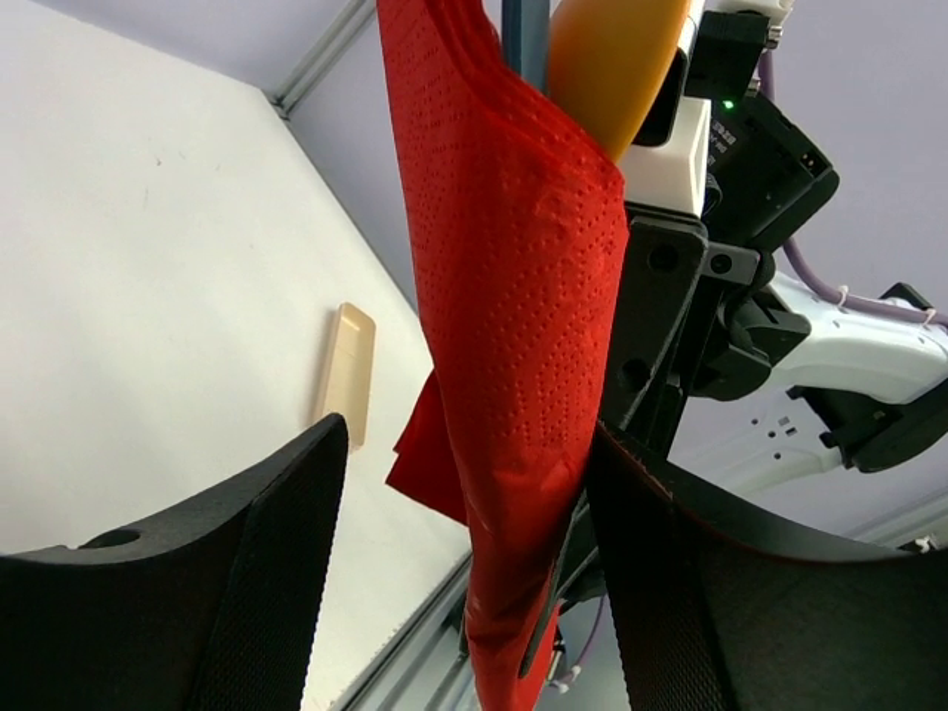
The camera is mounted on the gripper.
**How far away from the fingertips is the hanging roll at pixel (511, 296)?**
8 cm.

